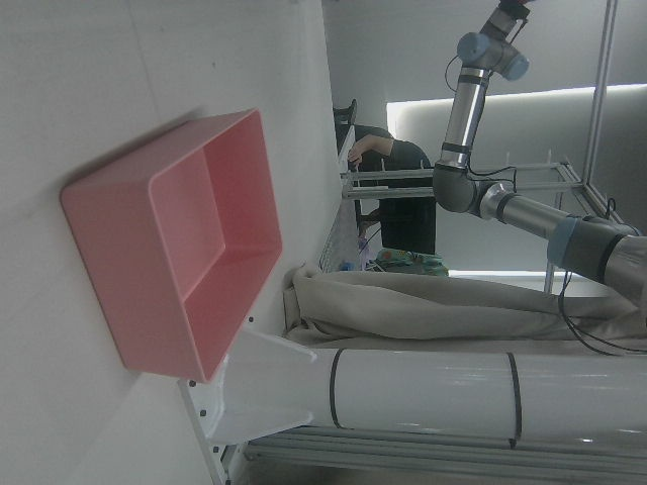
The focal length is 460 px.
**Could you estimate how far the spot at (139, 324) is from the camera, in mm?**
Roughly 487 mm.

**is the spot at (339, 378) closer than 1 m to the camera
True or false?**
True.

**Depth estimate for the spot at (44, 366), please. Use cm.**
Roughly 41.8 cm.

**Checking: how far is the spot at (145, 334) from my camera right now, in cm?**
Roughly 49.3 cm.

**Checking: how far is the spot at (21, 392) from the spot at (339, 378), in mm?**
Roughly 422 mm.

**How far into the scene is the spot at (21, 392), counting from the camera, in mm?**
Roughly 393 mm.

